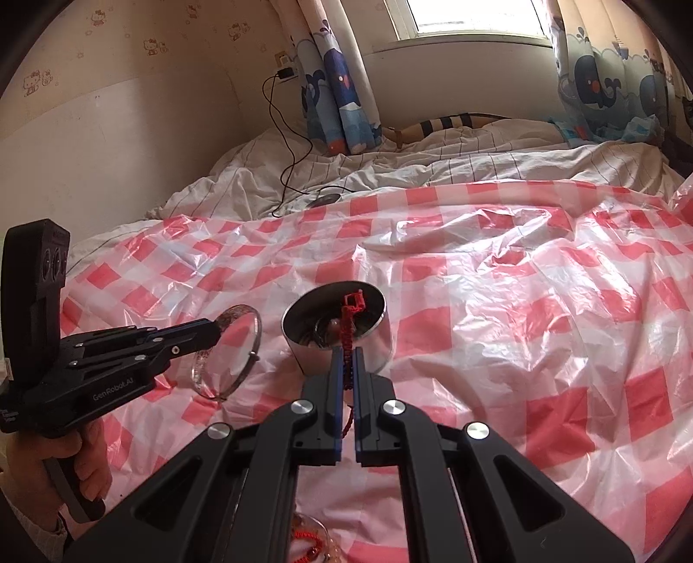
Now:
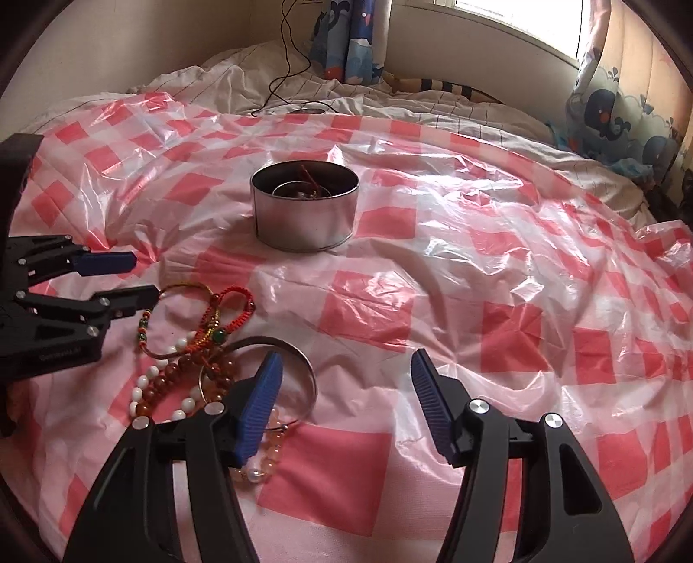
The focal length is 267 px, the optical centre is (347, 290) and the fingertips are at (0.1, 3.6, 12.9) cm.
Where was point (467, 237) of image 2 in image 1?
[505, 321]
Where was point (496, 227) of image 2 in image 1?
[534, 292]
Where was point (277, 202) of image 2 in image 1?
[312, 351]
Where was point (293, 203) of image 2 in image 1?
[327, 353]
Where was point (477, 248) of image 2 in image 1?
[517, 333]
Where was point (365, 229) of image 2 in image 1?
[404, 344]
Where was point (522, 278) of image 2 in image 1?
[565, 357]
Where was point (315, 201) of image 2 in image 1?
[348, 347]
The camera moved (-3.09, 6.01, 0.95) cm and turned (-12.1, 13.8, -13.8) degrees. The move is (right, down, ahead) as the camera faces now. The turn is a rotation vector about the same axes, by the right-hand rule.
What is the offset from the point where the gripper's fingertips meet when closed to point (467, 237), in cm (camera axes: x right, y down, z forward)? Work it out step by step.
Same point in image 1: (505, 321)
Lens distortion: too large to triangulate
Depth ≈ 23.3 cm
Right of the camera ≈ 11.4 cm
Down from the camera ≈ -5.1 cm
Offset = (right, down, depth) − fingertips = (11.4, -5.1, 23.3) − (0.1, 3.6, 12.9) = (11.3, -8.7, 10.4) cm
Between the fingers? no
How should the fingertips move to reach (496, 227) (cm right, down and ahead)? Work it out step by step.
Same point in image 1: (534, 292)
Lens distortion: too large to triangulate
Depth ≈ 25.8 cm
Right of the camera ≈ 16.6 cm
Down from the camera ≈ -7.1 cm
Offset = (right, down, depth) − fingertips = (16.6, -7.1, 25.8) − (0.1, 3.6, 12.9) = (16.5, -10.7, 12.9) cm
Between the fingers? no
